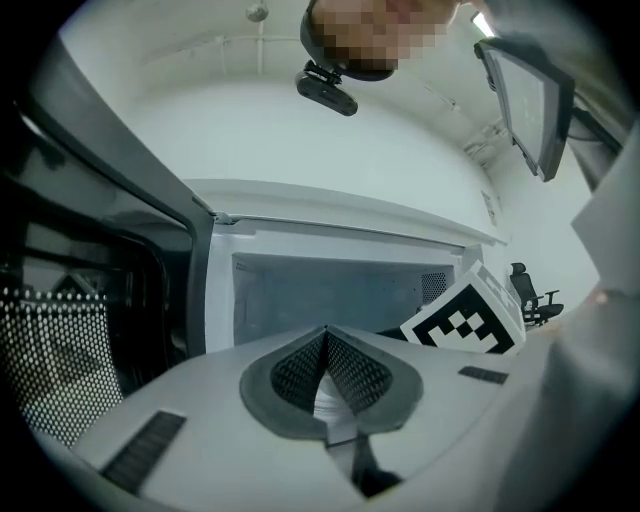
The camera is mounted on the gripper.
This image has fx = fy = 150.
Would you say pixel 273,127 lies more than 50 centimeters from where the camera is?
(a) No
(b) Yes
b

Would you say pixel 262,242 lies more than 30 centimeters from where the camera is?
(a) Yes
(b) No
b

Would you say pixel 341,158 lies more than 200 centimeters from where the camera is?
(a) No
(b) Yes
a

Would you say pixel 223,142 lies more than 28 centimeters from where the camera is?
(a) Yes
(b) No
a

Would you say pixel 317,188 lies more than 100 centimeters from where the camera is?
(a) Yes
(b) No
b

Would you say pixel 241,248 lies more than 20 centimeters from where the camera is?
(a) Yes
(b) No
b

